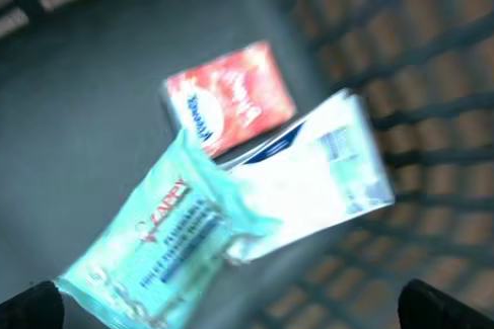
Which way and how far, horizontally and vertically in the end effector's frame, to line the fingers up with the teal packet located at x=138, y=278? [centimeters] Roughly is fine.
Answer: Move 5 cm to the left and 6 cm down.
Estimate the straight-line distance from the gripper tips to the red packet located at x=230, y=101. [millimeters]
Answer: 138 mm away.
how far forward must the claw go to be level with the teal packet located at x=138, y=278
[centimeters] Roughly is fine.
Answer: I'd say 7 cm.
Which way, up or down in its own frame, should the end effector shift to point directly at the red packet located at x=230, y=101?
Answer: To aim directly at the red packet located at x=230, y=101, the end effector must shift, in its own frame, up.
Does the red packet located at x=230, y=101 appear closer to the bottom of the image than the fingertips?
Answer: No.
